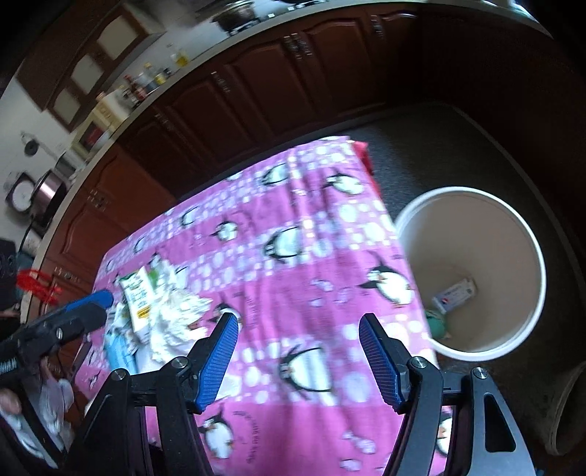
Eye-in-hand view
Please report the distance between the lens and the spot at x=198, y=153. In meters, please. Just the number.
1.201
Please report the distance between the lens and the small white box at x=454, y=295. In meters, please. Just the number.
0.411
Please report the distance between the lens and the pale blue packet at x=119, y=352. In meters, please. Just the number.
0.246
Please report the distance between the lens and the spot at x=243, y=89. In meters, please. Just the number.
0.901
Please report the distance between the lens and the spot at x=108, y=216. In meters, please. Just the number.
0.909
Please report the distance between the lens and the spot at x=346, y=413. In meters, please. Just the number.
0.135
